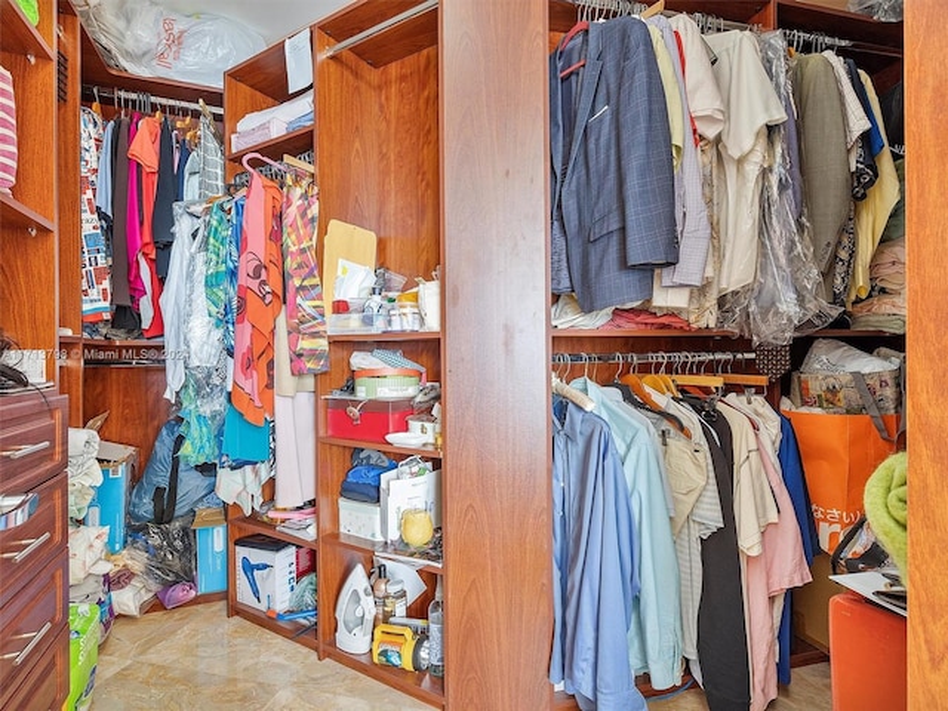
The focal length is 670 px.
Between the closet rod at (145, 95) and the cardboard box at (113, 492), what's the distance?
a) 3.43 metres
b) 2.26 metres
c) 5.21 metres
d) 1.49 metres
d
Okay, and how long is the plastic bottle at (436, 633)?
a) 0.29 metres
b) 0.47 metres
a
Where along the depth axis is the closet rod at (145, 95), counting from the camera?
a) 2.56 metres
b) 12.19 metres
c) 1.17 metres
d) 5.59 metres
a
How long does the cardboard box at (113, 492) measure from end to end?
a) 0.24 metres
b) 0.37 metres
b
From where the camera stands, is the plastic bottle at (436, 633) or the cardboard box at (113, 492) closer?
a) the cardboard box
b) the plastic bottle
b
